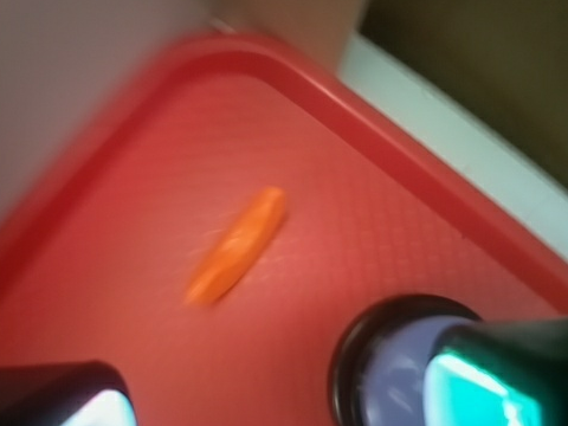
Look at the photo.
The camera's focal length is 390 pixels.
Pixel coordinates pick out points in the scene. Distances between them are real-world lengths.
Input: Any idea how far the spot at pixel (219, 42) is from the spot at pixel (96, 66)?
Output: Estimated: 5.9cm.
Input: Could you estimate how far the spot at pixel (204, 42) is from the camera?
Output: The camera is 19.7cm from the spot at pixel (204, 42).
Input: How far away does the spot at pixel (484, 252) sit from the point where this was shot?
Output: Depth: 19.7cm.
